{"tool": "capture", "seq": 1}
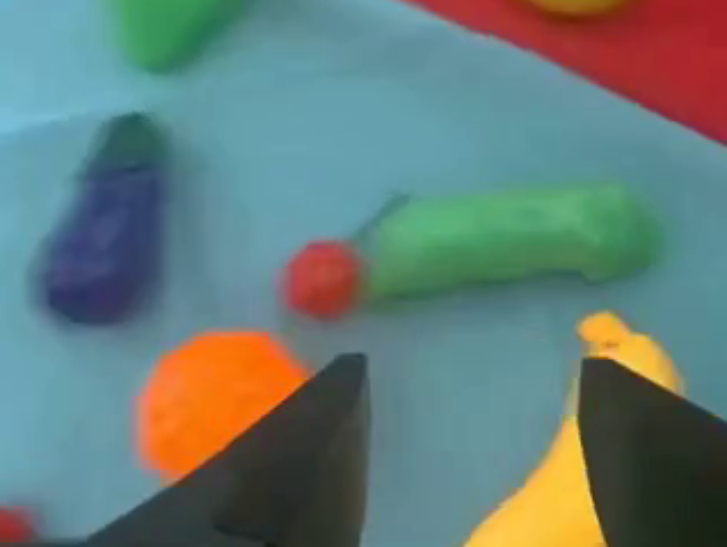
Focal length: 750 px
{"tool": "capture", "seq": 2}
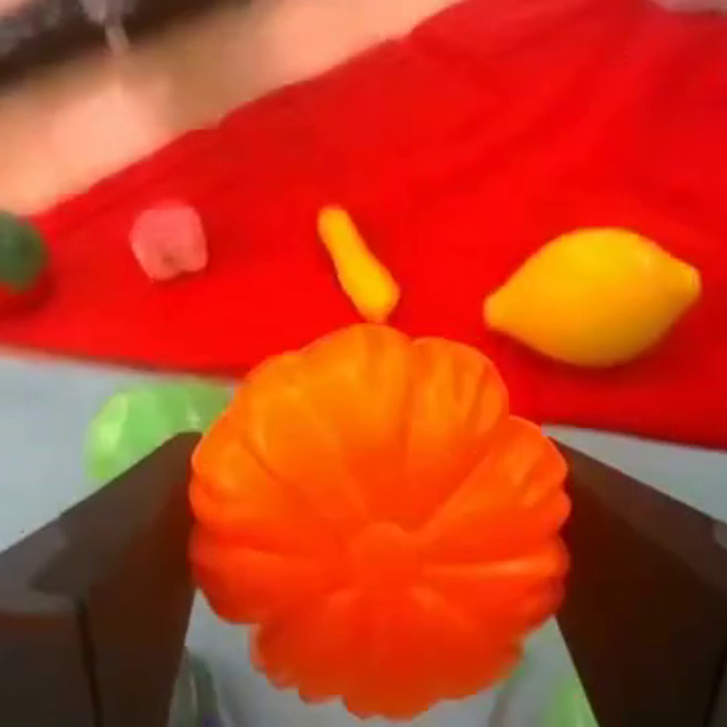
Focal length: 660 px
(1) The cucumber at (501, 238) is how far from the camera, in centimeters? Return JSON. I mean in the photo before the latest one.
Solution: {"estimate_cm": 22.0}
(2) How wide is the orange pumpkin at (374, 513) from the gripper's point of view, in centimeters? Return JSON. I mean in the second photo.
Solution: {"estimate_cm": 4.4}
